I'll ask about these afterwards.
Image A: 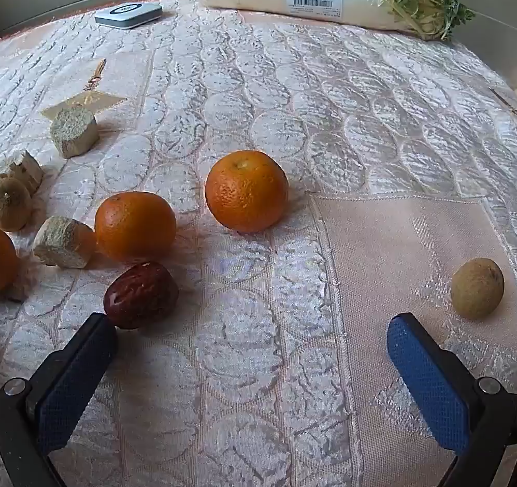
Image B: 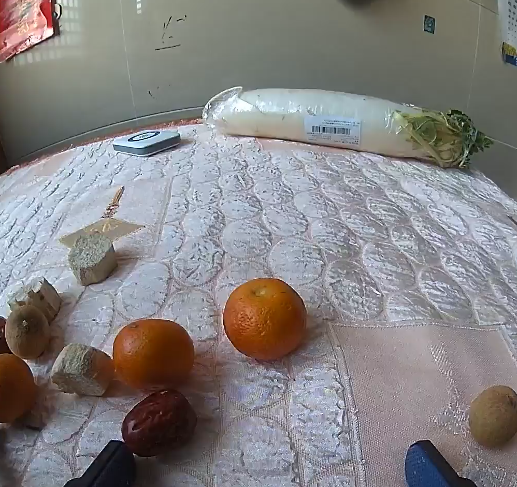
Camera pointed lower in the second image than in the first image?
no

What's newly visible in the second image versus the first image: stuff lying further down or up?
up

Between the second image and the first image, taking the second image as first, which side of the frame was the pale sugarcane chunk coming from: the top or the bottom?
the bottom

